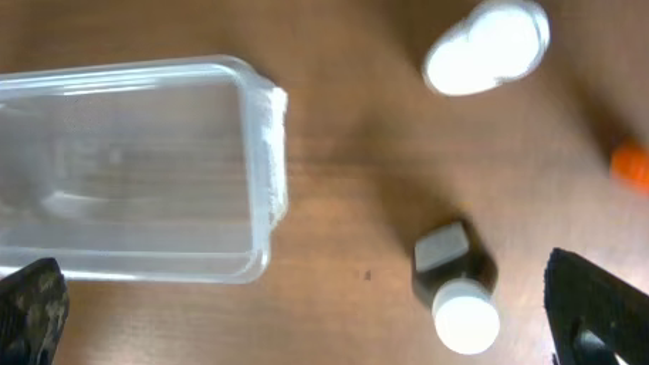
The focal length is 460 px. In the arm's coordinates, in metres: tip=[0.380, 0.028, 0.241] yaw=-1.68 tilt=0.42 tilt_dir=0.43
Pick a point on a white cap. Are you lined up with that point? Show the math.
White cap: pixel (466, 316)
Going straight down, the gripper lands at: (366, 139)
Gap right in the picture: about 0.058 m
Gap up in the picture: about -0.073 m
Picture right, in the arm's axes = (cos(yaw), sin(yaw)) = (cos(-1.68), sin(-1.68)) = (-0.109, -0.994)
Picture up, in the arm's axes = (-sin(yaw), cos(yaw)) = (0.994, -0.109)
Move = gap right * picture right + gap up * picture up = 0.058 * (-0.109, -0.994) + (-0.073) * (0.994, -0.109) = (-0.079, -0.050) m
New position = tip + move = (0.380, 0.028) + (-0.079, -0.050) = (0.301, -0.022) m
Distance to move = sqrt((-0.079)^2 + (-0.050)^2) = 0.093 m
Lined up (within 0.02 m)? 0.093 >= 0.02, so no
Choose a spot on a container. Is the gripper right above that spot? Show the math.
Container: pixel (100, 166)
Going straight down, the gripper lands at: (366, 139)
Gap right in the picture: about -0.229 m
Gap up in the picture: about -0.032 m
Picture right, in the arm's axes = (cos(yaw), sin(yaw)) = (cos(-1.68), sin(-1.68)) = (-0.109, -0.994)
Picture up, in the arm's axes = (-sin(yaw), cos(yaw)) = (0.994, -0.109)
Move = gap right * picture right + gap up * picture up = -0.229 * (-0.109, -0.994) + (-0.032) * (0.994, -0.109) = (-0.007, 0.231) m
New position = tip + move = (0.380, 0.028) + (-0.007, 0.231) = (0.373, 0.259) m
Distance to move = sqrt((-0.007)^2 + 0.231^2) = 0.231 m
Lined up (within 0.02 m)? 0.231 >= 0.02, so no
